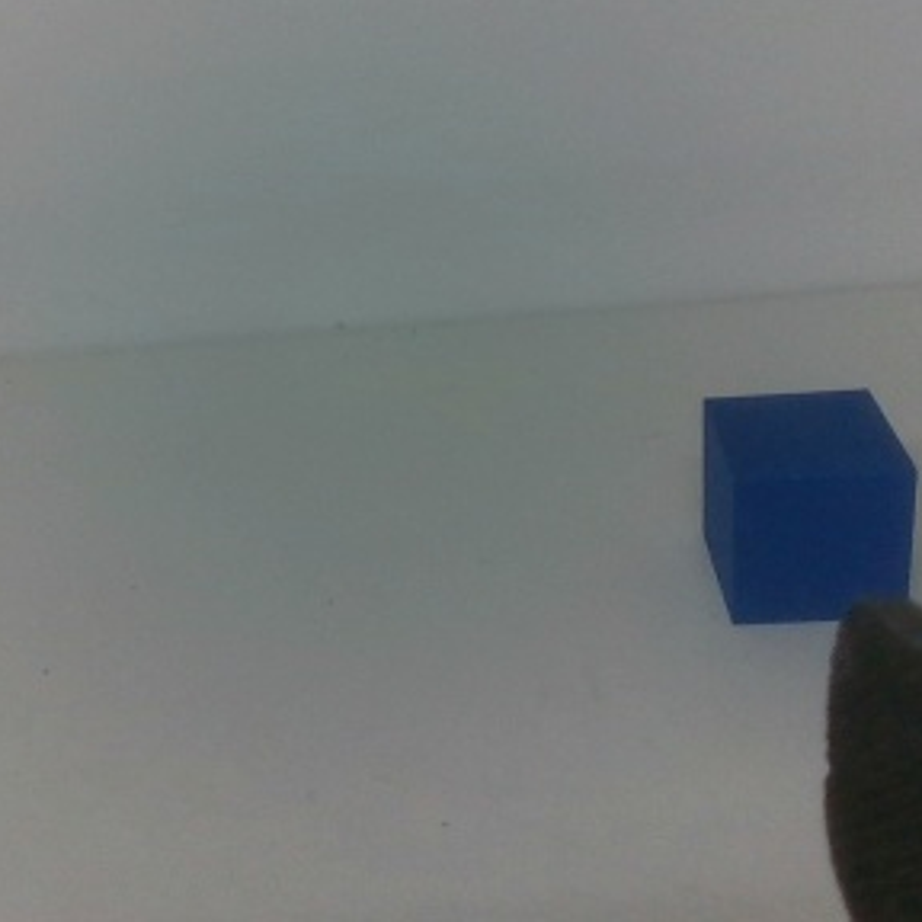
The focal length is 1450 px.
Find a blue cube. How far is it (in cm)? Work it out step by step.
Pixel: (805, 456)
Endpoints: (809, 395), (809, 619)
Apparent span = 619 - 395 = 224 px
Actual span ≈ 6.6 cm
Distance = focal length · actual span / apparent span = 1450 · 6.6 / 224 = 42.7 cm
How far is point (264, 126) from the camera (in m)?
0.605
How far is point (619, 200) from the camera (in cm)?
61.4
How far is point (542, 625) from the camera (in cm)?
43.4
